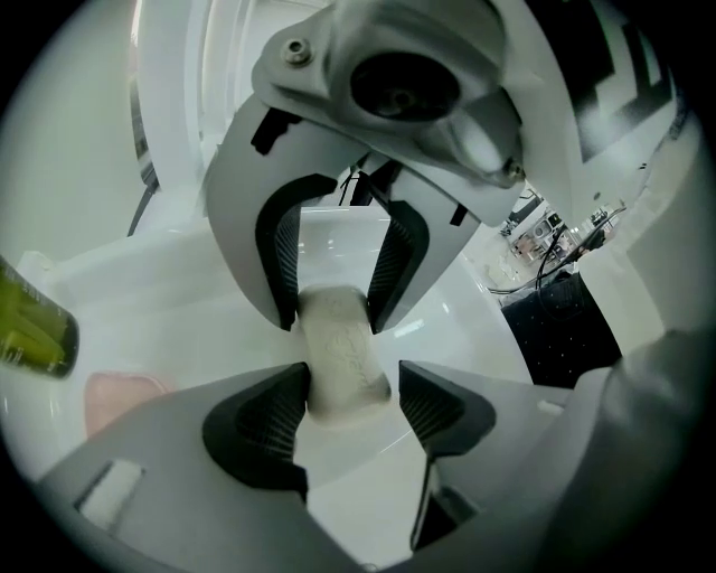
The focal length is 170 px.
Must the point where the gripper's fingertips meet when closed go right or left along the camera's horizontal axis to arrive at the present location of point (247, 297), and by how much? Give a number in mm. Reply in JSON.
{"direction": "left", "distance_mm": 76}

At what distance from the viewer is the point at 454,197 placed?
0.233 ft

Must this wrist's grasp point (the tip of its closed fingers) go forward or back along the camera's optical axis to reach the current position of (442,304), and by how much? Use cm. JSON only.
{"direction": "forward", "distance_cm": 5.9}

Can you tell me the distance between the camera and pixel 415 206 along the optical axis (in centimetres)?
7.6

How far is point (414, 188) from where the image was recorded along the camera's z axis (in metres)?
0.070

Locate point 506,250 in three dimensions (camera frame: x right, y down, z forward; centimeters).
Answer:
(281.7, -63.6, 246.9)

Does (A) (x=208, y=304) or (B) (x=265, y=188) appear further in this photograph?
(A) (x=208, y=304)

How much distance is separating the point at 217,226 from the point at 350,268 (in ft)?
0.348

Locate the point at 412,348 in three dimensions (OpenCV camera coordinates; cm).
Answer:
(5.0, 5.5, 13.5)

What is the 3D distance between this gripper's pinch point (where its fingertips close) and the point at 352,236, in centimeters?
11.9

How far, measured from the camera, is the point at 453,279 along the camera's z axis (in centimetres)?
18.6

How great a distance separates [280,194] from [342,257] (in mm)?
92

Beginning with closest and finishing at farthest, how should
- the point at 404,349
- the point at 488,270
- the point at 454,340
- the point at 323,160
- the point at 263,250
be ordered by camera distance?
the point at 323,160
the point at 263,250
the point at 404,349
the point at 454,340
the point at 488,270

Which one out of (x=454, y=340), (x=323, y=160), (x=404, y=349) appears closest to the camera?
(x=323, y=160)

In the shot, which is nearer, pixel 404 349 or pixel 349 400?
pixel 349 400

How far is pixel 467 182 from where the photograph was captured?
0.065 metres

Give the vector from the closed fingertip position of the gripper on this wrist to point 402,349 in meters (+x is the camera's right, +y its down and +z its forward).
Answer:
(0.032, 0.001, 0.022)

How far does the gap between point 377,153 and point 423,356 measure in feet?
0.492

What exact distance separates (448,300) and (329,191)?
168 millimetres

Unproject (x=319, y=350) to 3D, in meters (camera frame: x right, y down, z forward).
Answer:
(-0.016, 0.030, 0.072)

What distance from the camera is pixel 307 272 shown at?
0.134 m

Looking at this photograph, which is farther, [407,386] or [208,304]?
[208,304]

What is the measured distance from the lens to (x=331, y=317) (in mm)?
81

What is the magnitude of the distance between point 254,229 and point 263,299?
0.045m

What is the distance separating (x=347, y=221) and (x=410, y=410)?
6.73 inches

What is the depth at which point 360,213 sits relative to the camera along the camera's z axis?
0.189m

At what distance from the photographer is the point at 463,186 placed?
0.066 m
